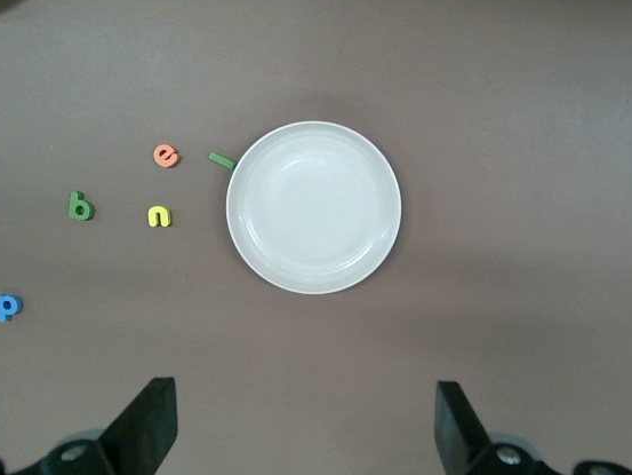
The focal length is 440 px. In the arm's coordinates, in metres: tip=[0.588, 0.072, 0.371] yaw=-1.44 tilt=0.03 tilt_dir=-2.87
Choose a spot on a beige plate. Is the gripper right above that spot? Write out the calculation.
Beige plate: pixel (313, 207)
Spot straight below the gripper: (325, 234)
Gap right in the picture: about -0.013 m
Gap up in the picture: about 0.032 m
Picture right, in the arm's axes = (cos(yaw), sin(yaw)) = (cos(-1.44), sin(-1.44)) = (0.130, -0.991)
Picture up, in the arm's axes = (-sin(yaw), cos(yaw)) = (0.991, 0.130)
Move = gap right * picture right + gap up * picture up = -0.013 * (0.130, -0.991) + 0.032 * (0.991, 0.130) = (0.030, 0.017) m
New position = tip + move = (0.588, 0.072) + (0.030, 0.017) = (0.618, 0.089) m
Length of the move = sqrt(0.030^2 + 0.017^2) = 0.034 m
Lined up (within 0.02 m)? 0.034 >= 0.02, so no
